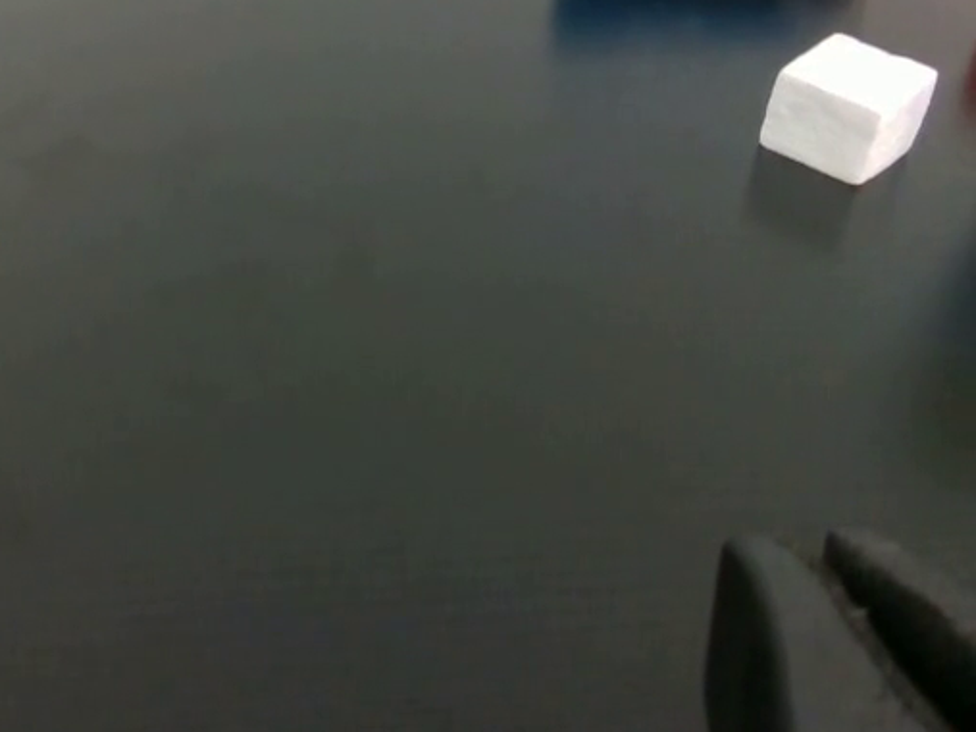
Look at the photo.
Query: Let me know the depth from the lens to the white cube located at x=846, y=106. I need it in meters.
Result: 0.358 m from the camera.
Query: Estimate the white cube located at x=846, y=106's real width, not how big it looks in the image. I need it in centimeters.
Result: Somewhere near 4.7 cm.
